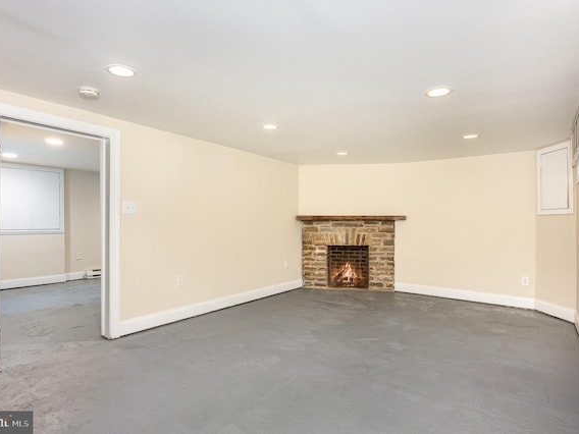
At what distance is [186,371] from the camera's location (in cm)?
273

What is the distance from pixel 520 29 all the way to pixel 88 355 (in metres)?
3.86

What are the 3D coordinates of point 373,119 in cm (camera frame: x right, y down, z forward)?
(82, -95, 347)

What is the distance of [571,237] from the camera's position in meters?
4.17

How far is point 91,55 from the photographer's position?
2137 mm

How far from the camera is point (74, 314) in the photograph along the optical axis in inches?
175

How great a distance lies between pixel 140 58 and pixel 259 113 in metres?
1.27

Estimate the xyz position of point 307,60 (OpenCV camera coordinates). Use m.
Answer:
(0.11, -0.97, 2.19)

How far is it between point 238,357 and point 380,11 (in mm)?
2683

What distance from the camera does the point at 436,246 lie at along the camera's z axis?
222 inches

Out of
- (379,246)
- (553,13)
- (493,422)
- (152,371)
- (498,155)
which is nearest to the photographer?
(553,13)

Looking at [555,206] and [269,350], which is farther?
[555,206]

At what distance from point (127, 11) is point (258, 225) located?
3870 millimetres

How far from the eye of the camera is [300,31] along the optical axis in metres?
1.84

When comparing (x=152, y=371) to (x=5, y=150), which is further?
(x=5, y=150)

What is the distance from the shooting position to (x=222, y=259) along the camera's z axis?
4740 mm

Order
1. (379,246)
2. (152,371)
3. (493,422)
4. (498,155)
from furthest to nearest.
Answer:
(379,246), (498,155), (152,371), (493,422)

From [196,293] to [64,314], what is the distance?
1702 millimetres

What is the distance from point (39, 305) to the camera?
4959 mm

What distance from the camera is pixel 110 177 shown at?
3.52 metres

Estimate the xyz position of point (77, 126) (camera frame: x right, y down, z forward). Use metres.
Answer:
(-1.94, -0.83, 3.25)

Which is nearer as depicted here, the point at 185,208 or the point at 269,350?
the point at 269,350

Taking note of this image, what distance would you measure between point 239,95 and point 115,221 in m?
1.84
